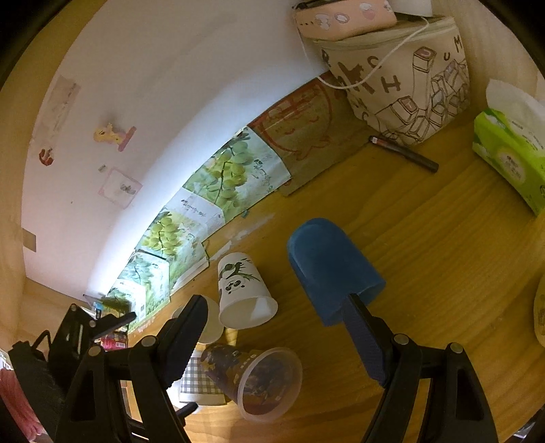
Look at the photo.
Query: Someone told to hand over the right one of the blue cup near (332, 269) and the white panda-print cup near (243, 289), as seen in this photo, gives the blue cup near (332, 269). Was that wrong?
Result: No.
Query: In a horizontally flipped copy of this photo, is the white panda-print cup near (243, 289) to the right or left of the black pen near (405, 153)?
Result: Right.
